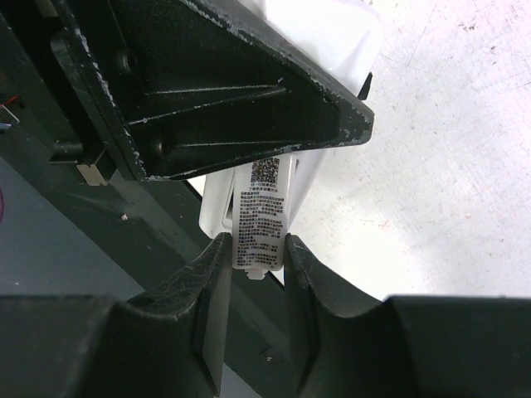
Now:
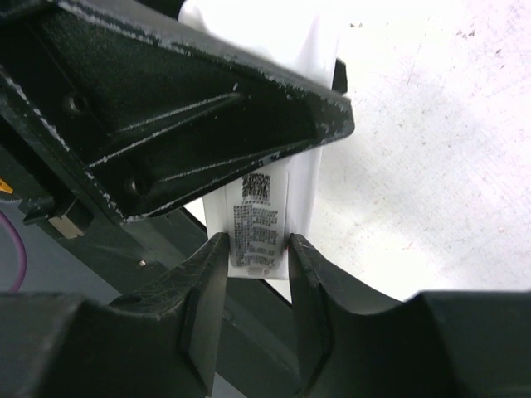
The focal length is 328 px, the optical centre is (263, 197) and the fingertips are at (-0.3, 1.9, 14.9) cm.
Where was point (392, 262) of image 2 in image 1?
[367, 237]
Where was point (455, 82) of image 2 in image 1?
[449, 72]
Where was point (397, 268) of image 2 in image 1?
[371, 243]
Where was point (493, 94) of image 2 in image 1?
[481, 88]
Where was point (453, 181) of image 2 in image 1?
[433, 166]
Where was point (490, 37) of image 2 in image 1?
[488, 33]
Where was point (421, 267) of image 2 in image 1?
[393, 244]
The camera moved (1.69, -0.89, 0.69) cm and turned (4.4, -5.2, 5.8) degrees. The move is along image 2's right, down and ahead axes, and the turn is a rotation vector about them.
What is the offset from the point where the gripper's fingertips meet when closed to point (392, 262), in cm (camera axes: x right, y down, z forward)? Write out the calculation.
Same point in image 1: (367, 237)
Lens distortion: small
With the camera's turn undone = (367, 237) rotated by (-4.4, 5.2, -5.8) degrees = (407, 252)
Parallax in x = 407 - 392 = 15 px
Pixels from centre = 407 - 263 = 144 px
Depth = (focal length * move right - pixels from centre * move ahead) / parallax = (328 * 1.69 - 144 * 0.69) / 15 = (554.32 - 99.36) / 15 = 454.96 / 15 = 30.3 cm
Right of the camera = (x - centre x) * depth / focal length = (392 - 263) * 30.3 / 328 = 11.9 cm
Down from the camera = (y - centre y) * depth / focal length = (262 - 197) * 30.3 / 328 = 6.0 cm
From the fingertips = (right, down, depth) - fingertips = (11.9, 6.0, 30.3) - (-0.3, 1.9, 14.9) = (12.2, 4.1, 15.4) cm
Between the fingers? no
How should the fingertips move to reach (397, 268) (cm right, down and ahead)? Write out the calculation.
Same point in image 1: (371, 243)
Lens distortion: small
With the camera's turn undone = (371, 243) rotated by (-4.4, 5.2, -5.8) degrees = (412, 258)
Parallax in x = 412 - 397 = 15 px
Pixels from centre = 412 - 263 = 149 px
Depth = (focal length * move right - pixels from centre * move ahead) / parallax = (328 * 1.69 - 149 * 0.69) / 15 = (554.32 - 102.81) / 15 = 451.51 / 15 = 30.1 cm
Right of the camera = (x - centre x) * depth / focal length = (397 - 263) * 30.1 / 328 = 12.3 cm
Down from the camera = (y - centre y) * depth / focal length = (268 - 197) * 30.1 / 328 = 6.5 cm
From the fingertips = (right, down, depth) - fingertips = (12.3, 6.5, 30.1) - (-0.3, 1.9, 14.9) = (12.6, 4.6, 15.2) cm
Between the fingers? no
